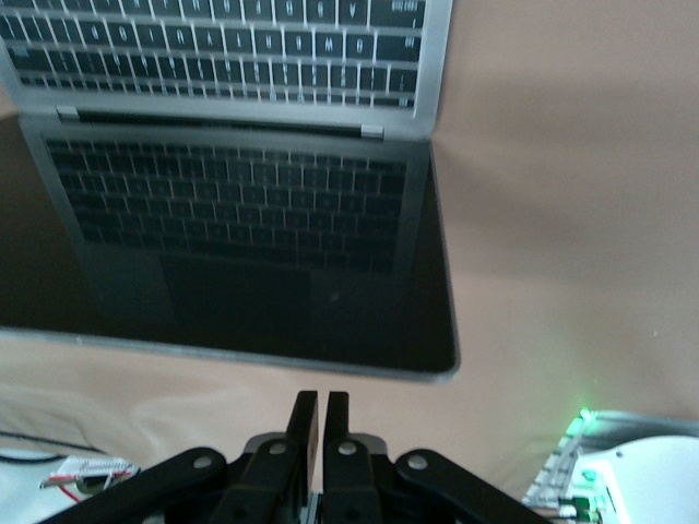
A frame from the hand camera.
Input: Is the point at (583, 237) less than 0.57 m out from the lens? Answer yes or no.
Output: Yes
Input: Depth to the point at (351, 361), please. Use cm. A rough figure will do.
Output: 13
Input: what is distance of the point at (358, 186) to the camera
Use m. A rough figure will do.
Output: 0.23
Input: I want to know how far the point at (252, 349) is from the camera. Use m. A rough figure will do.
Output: 0.13
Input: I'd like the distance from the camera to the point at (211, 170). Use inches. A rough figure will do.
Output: 10
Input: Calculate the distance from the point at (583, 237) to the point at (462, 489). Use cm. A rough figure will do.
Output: 29
